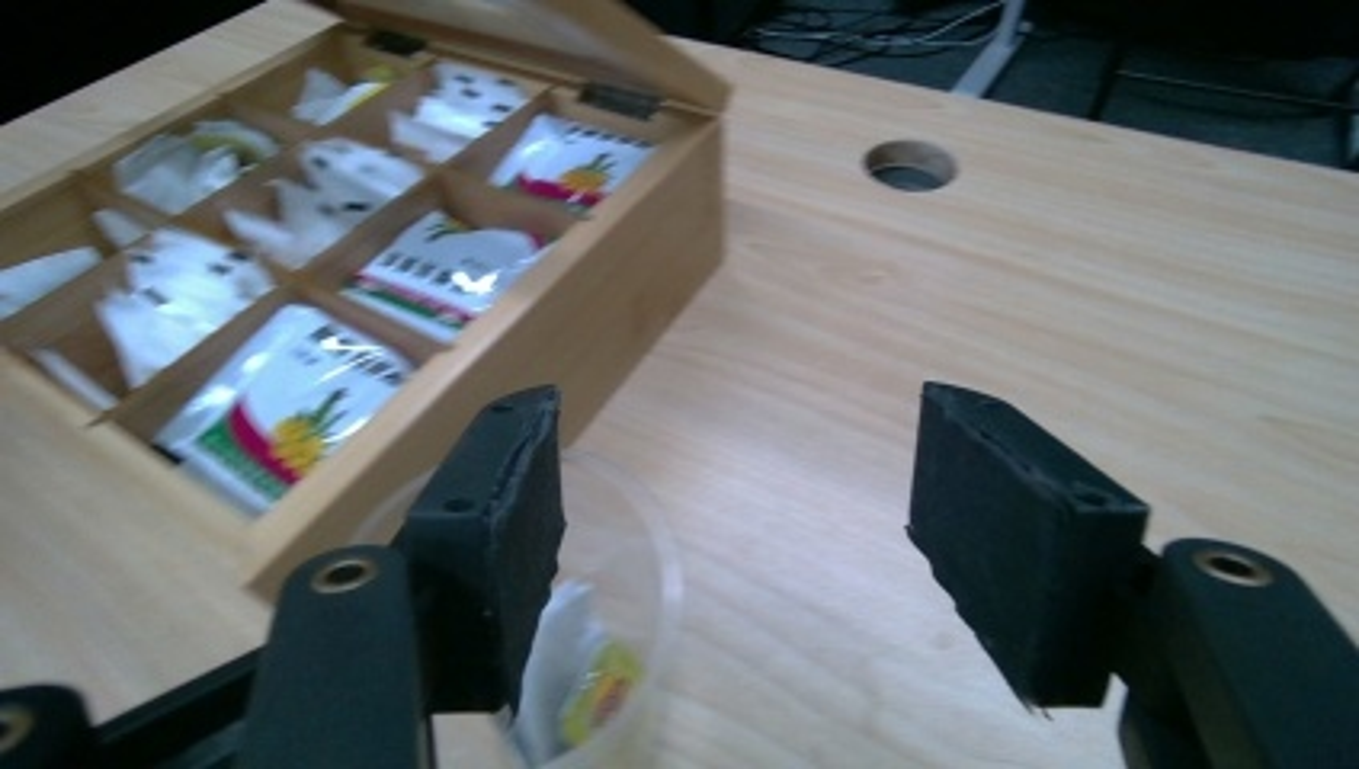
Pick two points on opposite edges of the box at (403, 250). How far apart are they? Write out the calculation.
Real size ≈ 22.5 cm
Edges: (85, 438), (707, 73)
Size in pixels = sqrt((707 - 85)^2 + (438 - 73)^2) = 721 px
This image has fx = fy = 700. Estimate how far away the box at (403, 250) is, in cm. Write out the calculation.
Depth = focal length * real size / size in pixels = 700 * 22.5 / 721 = 21.8 cm
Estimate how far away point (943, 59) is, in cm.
181.2
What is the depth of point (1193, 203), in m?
0.34
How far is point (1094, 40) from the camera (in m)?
1.81
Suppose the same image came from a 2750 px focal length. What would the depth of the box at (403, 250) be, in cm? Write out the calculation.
Depth = focal length * real size / size in pixels = 2750 * 22.5 / 721 = 85.8 cm
